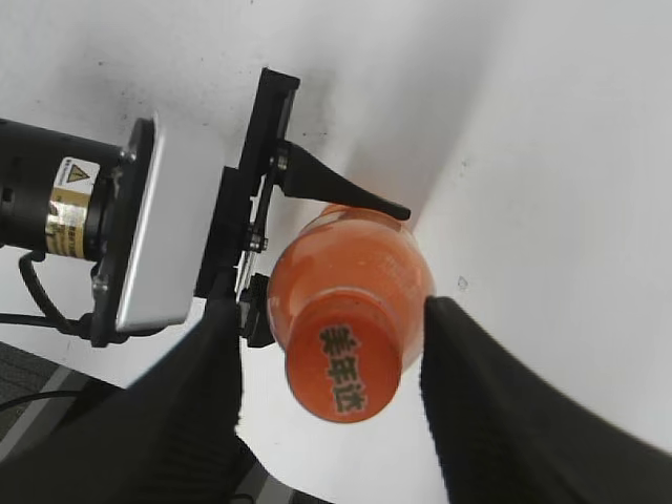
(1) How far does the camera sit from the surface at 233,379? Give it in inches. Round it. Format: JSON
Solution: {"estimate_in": 4}
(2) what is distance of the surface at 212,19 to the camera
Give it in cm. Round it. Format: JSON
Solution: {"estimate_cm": 36}
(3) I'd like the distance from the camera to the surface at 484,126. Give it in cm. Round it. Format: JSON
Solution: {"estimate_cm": 35}
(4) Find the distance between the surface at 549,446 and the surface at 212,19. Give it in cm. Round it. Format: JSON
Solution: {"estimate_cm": 36}
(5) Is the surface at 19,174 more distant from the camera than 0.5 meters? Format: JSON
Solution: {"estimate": false}
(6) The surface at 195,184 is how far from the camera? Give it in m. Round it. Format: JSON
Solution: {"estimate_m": 0.16}
